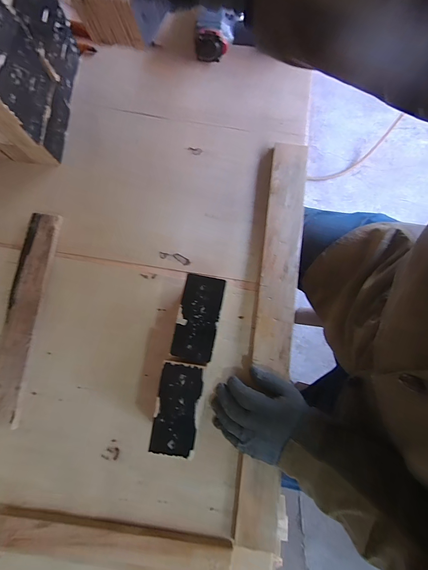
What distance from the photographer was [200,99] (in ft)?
1.830

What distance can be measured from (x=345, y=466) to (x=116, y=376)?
14.01 inches

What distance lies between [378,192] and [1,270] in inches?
51.82

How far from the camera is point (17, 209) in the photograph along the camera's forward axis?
524 millimetres

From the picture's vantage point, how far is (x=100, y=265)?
0.506m

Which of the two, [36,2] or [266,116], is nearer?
[36,2]

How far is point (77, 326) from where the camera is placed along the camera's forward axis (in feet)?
1.596

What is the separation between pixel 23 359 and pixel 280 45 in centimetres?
58.7

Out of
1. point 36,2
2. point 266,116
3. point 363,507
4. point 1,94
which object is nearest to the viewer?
point 363,507

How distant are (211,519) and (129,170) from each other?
592 millimetres

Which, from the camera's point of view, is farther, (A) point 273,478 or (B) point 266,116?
(B) point 266,116

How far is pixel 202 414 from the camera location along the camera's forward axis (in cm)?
46.7

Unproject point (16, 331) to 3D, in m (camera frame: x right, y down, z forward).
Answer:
(-0.321, 0.075, 0.471)

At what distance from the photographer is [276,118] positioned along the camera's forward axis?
1.825 ft

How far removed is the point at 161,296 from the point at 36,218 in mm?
257

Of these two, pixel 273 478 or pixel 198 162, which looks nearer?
pixel 273 478

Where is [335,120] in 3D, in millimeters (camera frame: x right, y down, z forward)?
(513, -698, 1229)

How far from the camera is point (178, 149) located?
54.9 centimetres

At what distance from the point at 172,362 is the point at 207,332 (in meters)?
0.063

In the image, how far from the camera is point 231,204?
534 millimetres

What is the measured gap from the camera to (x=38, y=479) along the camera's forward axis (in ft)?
1.480

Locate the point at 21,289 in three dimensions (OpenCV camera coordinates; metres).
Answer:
(-0.319, 0.007, 0.481)

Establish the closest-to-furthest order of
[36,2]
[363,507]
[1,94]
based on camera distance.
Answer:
1. [363,507]
2. [1,94]
3. [36,2]
